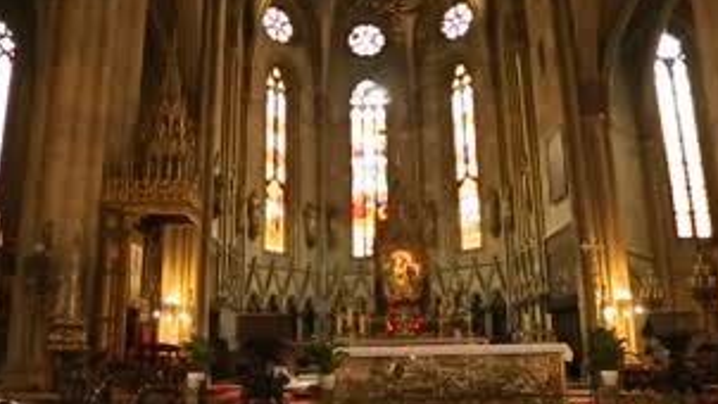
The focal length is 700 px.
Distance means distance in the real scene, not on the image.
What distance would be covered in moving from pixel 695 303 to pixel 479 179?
28.0 feet

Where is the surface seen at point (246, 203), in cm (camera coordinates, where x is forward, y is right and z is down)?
(2350, -387, 3)

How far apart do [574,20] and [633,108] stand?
5115 mm

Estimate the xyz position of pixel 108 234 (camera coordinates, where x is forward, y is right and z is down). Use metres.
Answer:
(10.51, -3.86, 0.49)

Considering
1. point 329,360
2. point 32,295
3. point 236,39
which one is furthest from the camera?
point 236,39

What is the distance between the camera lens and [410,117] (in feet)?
90.4

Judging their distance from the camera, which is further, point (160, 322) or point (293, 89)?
point (293, 89)

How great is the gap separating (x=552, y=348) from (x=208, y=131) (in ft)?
36.6

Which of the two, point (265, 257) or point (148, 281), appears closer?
point (148, 281)

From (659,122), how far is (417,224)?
11886 mm

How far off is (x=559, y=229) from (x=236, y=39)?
1155 cm

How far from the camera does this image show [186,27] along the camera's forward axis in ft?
58.8

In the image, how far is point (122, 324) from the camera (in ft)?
35.1

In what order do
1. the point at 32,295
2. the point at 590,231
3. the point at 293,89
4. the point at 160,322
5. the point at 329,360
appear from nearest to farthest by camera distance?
the point at 32,295
the point at 329,360
the point at 160,322
the point at 590,231
the point at 293,89

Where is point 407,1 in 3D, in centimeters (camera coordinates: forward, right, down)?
(1286, 89, -373)

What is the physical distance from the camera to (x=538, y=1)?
21626 millimetres

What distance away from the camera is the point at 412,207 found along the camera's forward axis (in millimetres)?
14612

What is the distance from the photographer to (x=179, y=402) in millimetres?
6464

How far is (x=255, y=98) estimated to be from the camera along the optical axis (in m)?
25.0

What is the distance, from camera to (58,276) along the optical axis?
30.0 feet

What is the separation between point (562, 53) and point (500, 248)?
7.87m

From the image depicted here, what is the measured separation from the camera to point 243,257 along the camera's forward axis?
74.8 ft

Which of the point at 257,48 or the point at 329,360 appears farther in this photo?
the point at 257,48
